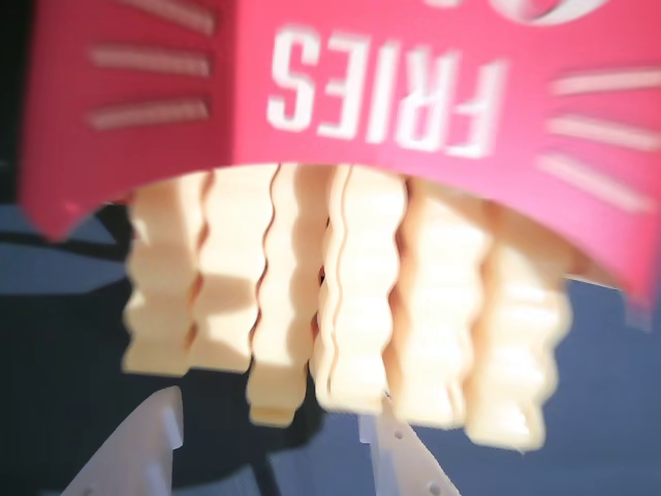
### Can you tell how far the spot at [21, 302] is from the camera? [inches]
4.8 inches

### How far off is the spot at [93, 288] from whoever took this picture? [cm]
12.3 centimetres

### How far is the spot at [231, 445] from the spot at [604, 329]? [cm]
14.3 centimetres

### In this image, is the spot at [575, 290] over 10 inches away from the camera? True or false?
false

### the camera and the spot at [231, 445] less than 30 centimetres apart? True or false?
true

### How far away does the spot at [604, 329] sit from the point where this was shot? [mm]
130 millimetres

